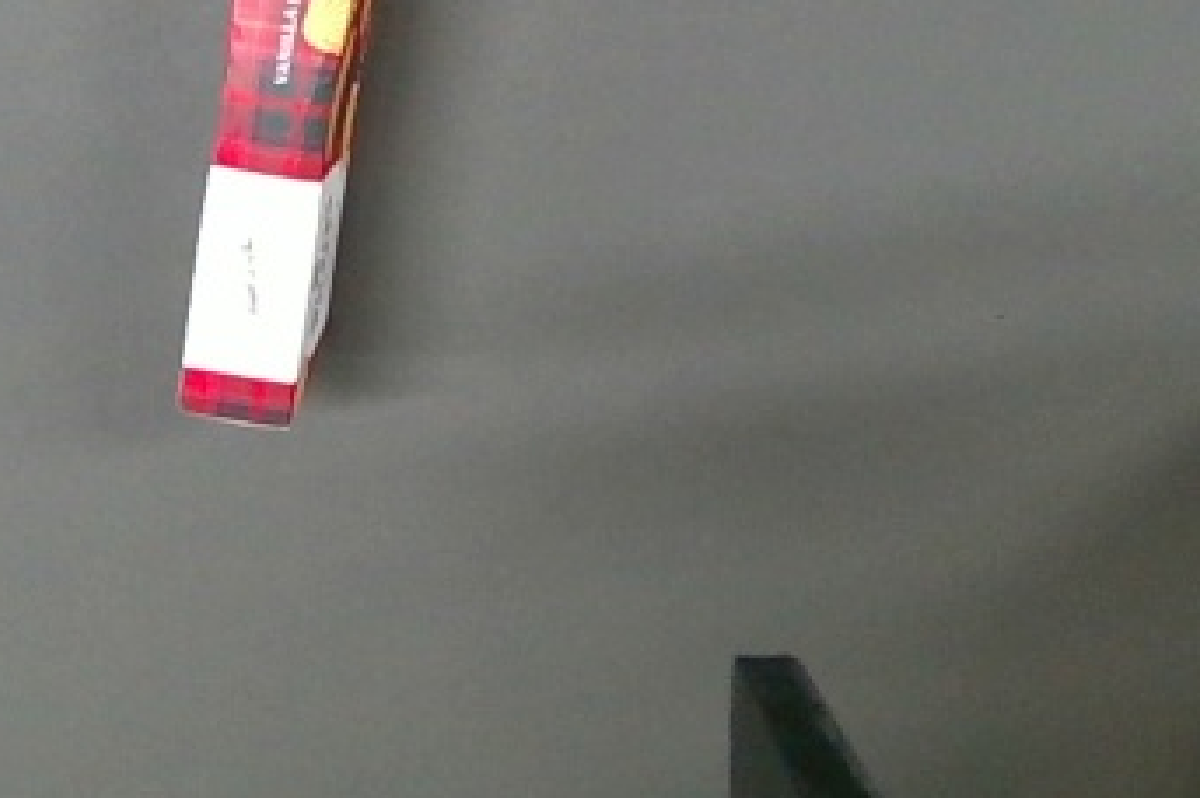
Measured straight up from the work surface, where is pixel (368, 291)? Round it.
Approximately 0 cm
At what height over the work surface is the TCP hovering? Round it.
Approximately 41 cm
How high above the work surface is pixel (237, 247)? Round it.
Approximately 10 cm
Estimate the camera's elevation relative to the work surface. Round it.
Approximately 56 cm
